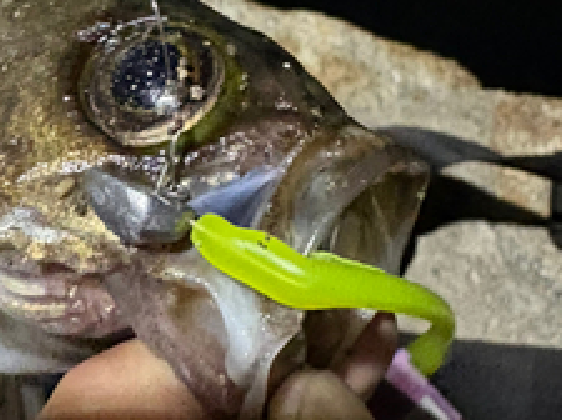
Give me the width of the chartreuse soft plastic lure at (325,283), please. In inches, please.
0.3 in
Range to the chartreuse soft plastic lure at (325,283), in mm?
145 mm
